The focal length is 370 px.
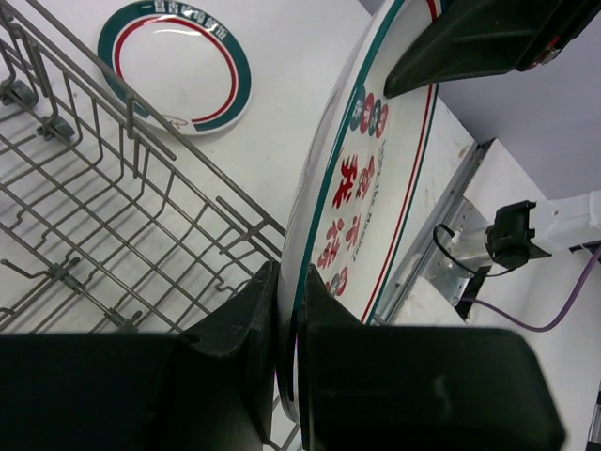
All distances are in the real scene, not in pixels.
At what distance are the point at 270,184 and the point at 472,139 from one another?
1.607 ft

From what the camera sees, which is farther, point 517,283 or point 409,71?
point 517,283

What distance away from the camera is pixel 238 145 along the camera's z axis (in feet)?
1.708

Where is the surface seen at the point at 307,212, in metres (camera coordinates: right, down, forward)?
(0.001, -0.005, 0.110)

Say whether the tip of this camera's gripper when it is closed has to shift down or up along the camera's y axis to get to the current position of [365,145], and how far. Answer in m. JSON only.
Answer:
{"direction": "up", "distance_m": 0.059}

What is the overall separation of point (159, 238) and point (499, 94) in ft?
2.243

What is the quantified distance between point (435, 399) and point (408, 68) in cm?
17.5

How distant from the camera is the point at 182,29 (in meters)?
0.500

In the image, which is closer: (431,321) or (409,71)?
(409,71)

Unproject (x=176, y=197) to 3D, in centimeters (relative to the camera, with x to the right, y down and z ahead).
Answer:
(-16.1, -4.1, 46.4)

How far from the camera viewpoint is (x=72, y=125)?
42.9 cm

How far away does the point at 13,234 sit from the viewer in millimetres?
360

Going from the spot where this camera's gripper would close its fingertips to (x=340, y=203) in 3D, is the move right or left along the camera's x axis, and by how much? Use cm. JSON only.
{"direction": "right", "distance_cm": 2.4}

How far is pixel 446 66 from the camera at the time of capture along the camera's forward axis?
0.188 m

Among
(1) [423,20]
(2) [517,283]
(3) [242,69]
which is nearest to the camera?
(1) [423,20]

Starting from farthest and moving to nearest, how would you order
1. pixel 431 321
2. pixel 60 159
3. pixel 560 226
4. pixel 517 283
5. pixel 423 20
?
pixel 517 283, pixel 431 321, pixel 560 226, pixel 60 159, pixel 423 20

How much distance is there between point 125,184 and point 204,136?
4.82 inches

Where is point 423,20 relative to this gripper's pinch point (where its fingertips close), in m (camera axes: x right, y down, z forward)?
(0.061, -0.113, 0.017)

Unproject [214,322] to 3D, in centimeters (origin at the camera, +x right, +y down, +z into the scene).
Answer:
(-2.1, 2.2, 8.7)

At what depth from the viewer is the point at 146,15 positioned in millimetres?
478

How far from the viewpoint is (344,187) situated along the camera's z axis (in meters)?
0.177

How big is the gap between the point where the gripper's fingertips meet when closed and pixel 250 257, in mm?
346

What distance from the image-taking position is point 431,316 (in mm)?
602

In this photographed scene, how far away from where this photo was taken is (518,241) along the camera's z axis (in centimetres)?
51.5

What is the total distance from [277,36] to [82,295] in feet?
1.569

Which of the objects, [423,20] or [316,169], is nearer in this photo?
[316,169]

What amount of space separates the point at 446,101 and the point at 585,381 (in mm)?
858
